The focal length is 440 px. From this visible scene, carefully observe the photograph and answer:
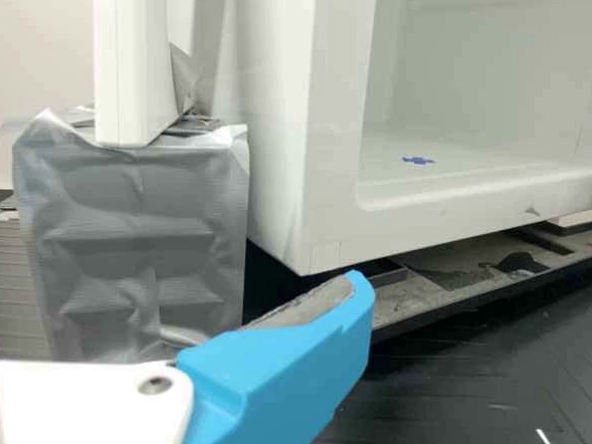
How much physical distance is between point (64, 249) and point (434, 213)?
204 millimetres

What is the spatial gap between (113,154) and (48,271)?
0.063 meters

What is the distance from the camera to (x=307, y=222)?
8.88 inches

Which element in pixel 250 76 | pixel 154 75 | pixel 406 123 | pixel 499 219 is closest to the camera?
pixel 154 75

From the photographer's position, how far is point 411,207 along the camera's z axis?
0.259 metres

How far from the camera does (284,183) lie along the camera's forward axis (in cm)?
22.8

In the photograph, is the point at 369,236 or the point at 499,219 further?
the point at 499,219

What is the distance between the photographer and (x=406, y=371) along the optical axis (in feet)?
0.810

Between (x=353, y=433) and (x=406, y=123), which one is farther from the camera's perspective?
(x=406, y=123)

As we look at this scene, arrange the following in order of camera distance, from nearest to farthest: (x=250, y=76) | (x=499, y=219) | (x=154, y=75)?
(x=154, y=75), (x=250, y=76), (x=499, y=219)

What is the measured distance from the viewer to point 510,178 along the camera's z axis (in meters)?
0.312

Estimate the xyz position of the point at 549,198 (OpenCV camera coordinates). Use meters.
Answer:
(0.187, -0.017, 0.326)

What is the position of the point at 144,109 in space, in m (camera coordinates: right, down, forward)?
(-0.064, -0.047, 0.186)

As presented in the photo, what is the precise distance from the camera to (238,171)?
0.201m

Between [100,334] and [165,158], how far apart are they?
9.4 cm

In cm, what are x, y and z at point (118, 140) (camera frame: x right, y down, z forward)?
(-7.4, -3.4, 18.5)

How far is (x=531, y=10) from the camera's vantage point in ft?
1.266

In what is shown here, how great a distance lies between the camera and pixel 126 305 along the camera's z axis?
8.39 inches

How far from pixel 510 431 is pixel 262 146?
0.189 metres

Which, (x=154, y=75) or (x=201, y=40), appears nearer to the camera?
(x=154, y=75)

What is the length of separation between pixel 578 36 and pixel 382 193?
0.239 m

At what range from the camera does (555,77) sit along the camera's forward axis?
0.371 m

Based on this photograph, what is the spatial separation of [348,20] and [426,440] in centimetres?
19.6
